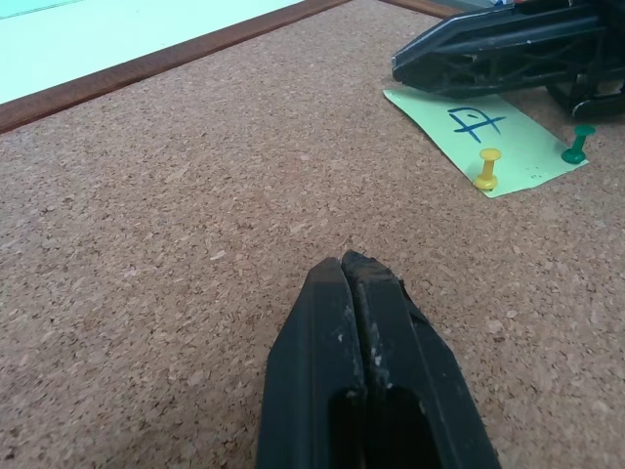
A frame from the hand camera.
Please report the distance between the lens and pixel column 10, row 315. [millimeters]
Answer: 96 millimeters
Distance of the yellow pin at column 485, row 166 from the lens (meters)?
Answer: 0.132 meters
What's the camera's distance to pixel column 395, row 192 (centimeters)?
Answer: 13.2 centimeters
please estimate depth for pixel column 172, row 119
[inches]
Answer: 6.2 inches
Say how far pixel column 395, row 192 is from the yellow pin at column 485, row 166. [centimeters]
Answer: 3.3 centimeters
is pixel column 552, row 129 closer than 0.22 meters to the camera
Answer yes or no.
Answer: yes
